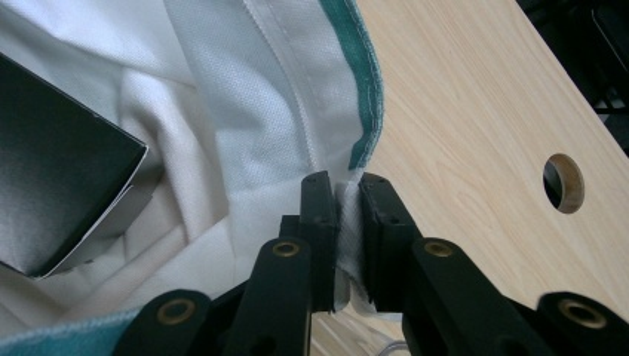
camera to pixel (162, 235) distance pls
Estimated at 14.5 centimetres.
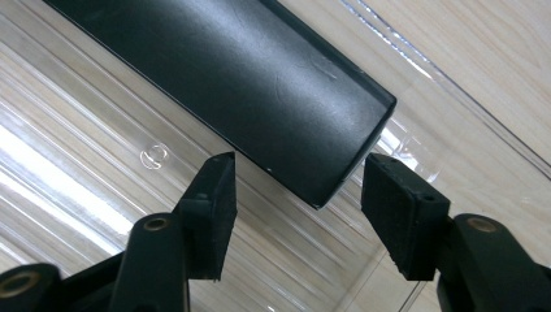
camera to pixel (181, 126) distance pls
Estimated at 14.8 centimetres.
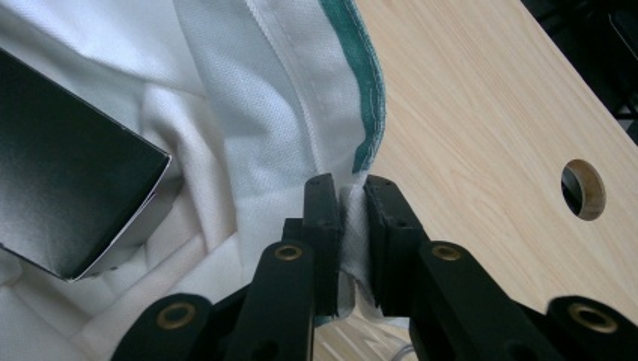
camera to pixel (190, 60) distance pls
Estimated at 15.1 centimetres.
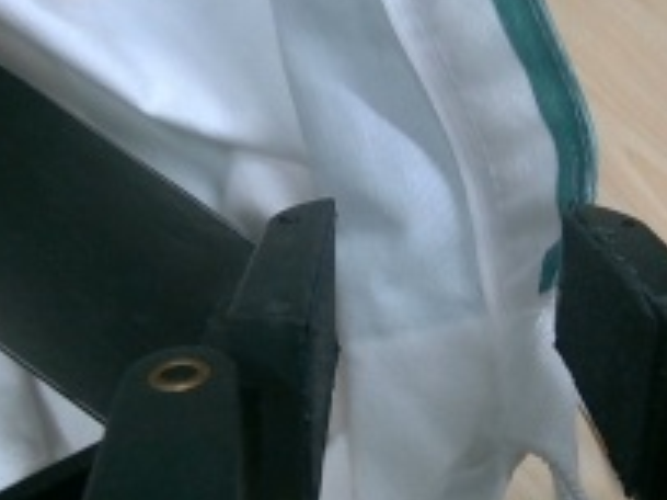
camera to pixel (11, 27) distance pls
Estimated at 20.5 centimetres.
